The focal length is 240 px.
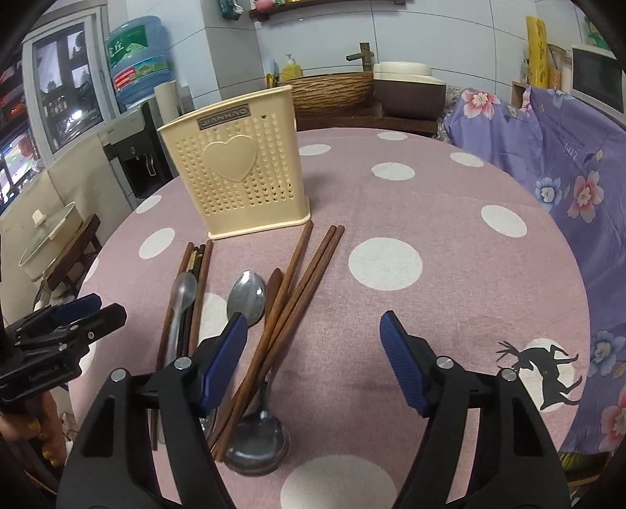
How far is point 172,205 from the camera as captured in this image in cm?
39.5

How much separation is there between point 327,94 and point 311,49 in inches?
19.72

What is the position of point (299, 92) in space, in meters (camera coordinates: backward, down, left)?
(-0.690, -0.548, 0.050)

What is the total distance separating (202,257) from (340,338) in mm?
182

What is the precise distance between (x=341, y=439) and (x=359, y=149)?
46.2cm

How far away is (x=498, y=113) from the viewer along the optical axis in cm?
46.7

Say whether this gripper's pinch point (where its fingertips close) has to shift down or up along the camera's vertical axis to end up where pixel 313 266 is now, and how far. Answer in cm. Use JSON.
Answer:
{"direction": "up", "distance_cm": 2.4}

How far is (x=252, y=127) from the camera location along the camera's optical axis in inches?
7.83

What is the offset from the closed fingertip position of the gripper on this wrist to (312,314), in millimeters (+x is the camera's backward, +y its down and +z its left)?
(-64, 14, 2)

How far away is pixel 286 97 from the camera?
0.184m

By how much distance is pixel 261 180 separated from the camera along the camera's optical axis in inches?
9.54

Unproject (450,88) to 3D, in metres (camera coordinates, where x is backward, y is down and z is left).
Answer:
(-0.677, -0.655, -0.546)

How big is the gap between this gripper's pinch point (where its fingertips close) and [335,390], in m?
0.061

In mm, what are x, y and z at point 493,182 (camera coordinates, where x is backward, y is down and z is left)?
(-309, -118, -301)

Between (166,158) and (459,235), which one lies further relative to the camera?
(166,158)

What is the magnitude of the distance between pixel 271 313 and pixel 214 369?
0.107m

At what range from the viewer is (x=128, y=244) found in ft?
1.071

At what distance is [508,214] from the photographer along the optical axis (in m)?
0.247

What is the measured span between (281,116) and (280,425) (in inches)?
9.67

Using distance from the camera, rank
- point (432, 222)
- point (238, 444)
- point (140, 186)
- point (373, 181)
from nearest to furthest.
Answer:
1. point (238, 444)
2. point (432, 222)
3. point (373, 181)
4. point (140, 186)

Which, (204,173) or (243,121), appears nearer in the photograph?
(243,121)

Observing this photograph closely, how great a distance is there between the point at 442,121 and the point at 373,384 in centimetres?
76.6

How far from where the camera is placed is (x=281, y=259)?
0.246 m

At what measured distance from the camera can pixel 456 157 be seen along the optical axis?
0.385 meters

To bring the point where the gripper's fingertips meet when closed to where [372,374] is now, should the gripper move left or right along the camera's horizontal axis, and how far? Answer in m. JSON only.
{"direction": "right", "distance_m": 0.040}

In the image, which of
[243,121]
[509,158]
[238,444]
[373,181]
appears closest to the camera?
[238,444]
